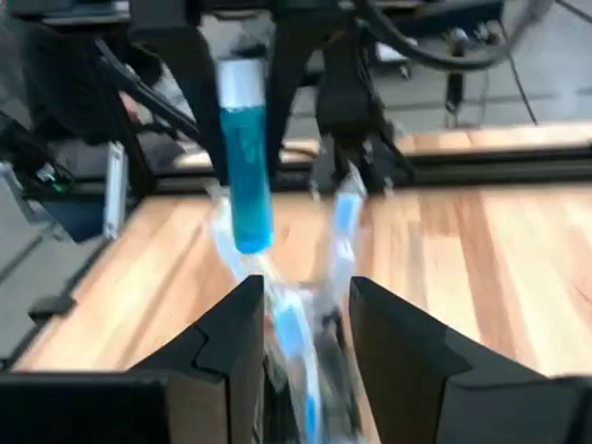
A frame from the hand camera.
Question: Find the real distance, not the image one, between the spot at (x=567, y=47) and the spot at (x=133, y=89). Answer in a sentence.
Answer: A straight line from the spot at (x=567, y=47) to the spot at (x=133, y=89) would be 379.1 centimeters long.

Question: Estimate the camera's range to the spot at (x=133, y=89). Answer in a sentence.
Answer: The estimated depth of the spot at (x=133, y=89) from the camera is 57.1 centimeters.

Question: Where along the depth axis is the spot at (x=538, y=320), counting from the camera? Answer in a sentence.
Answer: In camera coordinates, the spot at (x=538, y=320) has a depth of 39.6 centimeters.

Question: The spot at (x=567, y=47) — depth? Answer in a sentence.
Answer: From where the picture was taken, the spot at (x=567, y=47) is about 328.2 centimeters away.

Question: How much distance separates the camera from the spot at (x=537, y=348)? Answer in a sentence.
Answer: The depth of the spot at (x=537, y=348) is 37.3 centimeters.

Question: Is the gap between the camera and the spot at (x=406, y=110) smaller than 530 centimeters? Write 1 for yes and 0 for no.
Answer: 1

